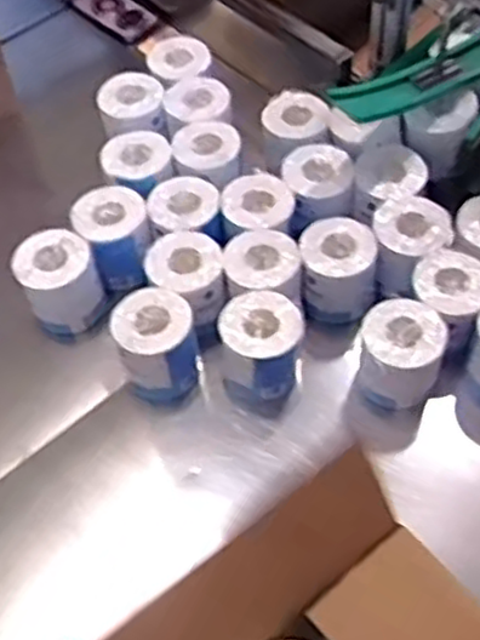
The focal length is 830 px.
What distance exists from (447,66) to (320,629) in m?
0.89

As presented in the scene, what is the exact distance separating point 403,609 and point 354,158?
746mm

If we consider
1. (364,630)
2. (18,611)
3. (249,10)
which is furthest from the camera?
(249,10)

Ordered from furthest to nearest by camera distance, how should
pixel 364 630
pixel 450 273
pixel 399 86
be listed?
pixel 399 86
pixel 450 273
pixel 364 630

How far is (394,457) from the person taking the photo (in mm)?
1046

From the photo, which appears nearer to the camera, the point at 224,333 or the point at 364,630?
the point at 364,630

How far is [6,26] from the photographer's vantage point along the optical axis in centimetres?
180.8

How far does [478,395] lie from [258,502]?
0.34 metres

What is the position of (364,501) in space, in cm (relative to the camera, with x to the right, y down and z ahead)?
(9.0, 13.2, 59.8)

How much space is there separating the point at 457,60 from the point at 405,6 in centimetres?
10.8

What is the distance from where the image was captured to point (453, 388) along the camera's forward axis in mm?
1126

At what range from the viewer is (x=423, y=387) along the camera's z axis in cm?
104.6

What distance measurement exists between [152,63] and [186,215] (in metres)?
0.34

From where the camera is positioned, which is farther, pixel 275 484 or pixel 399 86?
pixel 399 86

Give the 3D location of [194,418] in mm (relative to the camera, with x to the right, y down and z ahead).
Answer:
(-59, 128, 1075)

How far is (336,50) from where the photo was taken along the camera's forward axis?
1.28 metres

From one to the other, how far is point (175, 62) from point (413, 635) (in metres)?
1.03

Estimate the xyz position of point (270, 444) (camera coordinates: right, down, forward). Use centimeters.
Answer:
(4.0, 15.8, 105.1)

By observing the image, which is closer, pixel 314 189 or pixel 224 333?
pixel 224 333

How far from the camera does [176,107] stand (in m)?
1.29

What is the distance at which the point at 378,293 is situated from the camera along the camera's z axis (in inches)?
46.25

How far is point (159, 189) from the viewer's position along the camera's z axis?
116.5cm

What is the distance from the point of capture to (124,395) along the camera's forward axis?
1.09 meters
